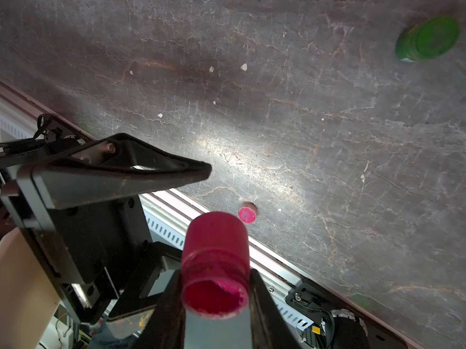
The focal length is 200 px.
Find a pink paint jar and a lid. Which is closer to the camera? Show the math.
Pink paint jar: at (216, 261), depth ~ 8.1 cm
Lid: at (439, 32), depth ~ 17.8 cm
Depths: 8.1 < 17.8
Closer: pink paint jar
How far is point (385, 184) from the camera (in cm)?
26.8
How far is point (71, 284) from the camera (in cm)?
12.2
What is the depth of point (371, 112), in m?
0.245
